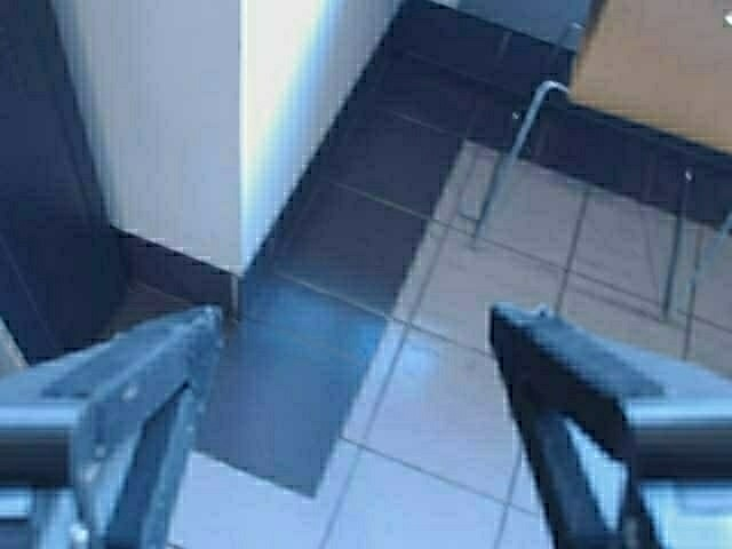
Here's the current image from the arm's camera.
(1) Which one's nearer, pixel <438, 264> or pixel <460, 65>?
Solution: Pixel <438, 264>
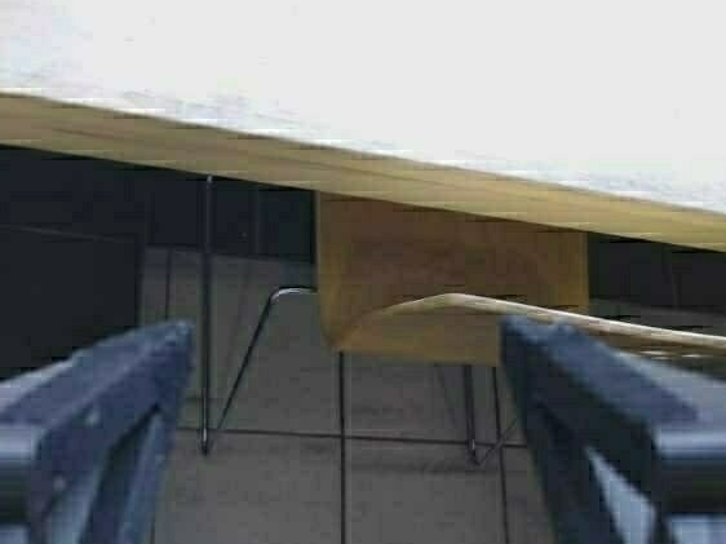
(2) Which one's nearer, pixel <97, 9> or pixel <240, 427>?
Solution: Pixel <97, 9>
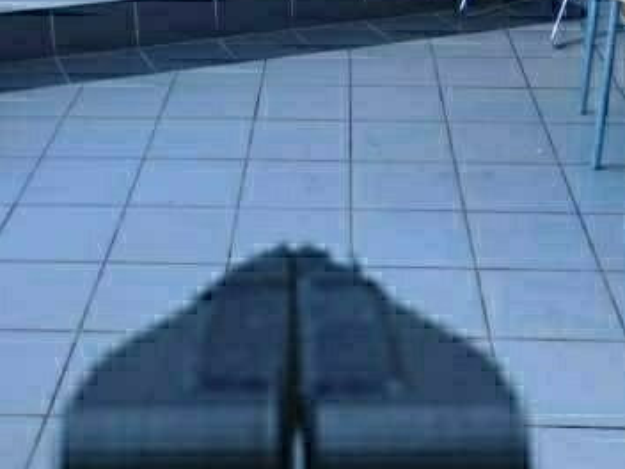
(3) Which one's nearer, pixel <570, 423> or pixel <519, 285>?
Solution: Pixel <570, 423>
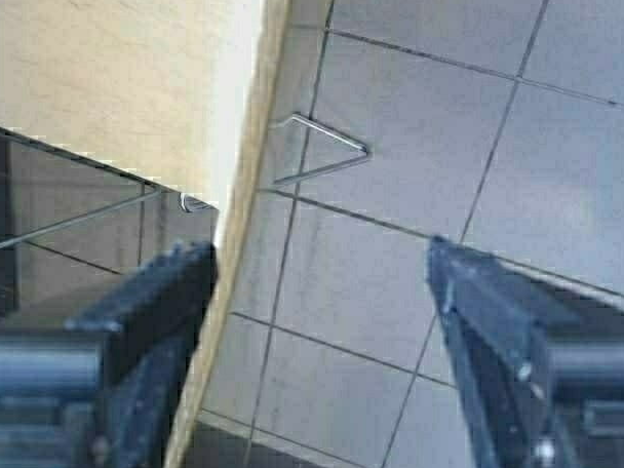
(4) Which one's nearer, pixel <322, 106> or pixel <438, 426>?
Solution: Pixel <322, 106>
